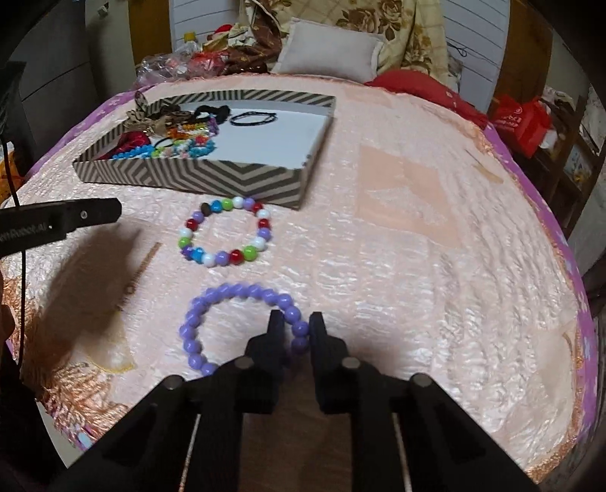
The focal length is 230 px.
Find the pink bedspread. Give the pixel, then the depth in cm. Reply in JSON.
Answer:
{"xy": [417, 265], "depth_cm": 15.2}

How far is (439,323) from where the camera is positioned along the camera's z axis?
4.96 inches

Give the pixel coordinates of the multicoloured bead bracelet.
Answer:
(226,232)

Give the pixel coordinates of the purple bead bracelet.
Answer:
(227, 326)

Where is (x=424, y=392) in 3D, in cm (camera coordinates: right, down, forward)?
(4.4, 4.4, 5.8)

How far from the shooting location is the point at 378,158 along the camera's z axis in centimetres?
23.8

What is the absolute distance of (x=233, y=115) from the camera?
29.8cm

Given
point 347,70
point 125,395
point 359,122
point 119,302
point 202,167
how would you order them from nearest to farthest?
1. point 125,395
2. point 119,302
3. point 202,167
4. point 359,122
5. point 347,70

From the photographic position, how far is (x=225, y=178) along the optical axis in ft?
0.544

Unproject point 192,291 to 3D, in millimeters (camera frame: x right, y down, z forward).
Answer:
(-63, 21, 136)

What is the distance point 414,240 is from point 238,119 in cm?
28.5

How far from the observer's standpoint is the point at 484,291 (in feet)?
0.459

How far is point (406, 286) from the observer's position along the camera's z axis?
142 mm

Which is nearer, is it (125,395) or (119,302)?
(125,395)

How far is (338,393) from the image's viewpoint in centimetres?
6.8

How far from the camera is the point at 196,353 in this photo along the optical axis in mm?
111

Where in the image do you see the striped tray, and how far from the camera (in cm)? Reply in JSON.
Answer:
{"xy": [189, 178], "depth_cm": 17.4}

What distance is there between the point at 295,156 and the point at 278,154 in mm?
18

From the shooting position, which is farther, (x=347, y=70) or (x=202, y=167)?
(x=347, y=70)

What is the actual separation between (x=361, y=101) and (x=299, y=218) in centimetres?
38.4

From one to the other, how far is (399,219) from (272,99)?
270mm
